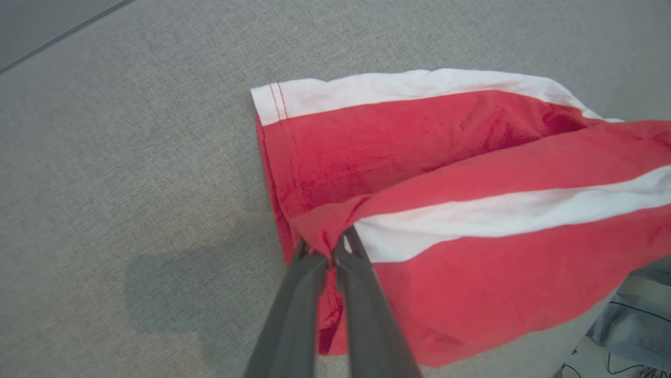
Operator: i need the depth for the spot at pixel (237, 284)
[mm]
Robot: 168
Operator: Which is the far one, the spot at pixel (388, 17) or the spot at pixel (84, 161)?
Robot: spot at pixel (388, 17)
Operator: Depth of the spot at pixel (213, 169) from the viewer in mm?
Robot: 170
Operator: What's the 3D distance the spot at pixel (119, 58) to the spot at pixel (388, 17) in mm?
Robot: 206
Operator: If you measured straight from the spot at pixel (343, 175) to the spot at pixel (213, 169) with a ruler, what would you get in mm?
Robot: 86
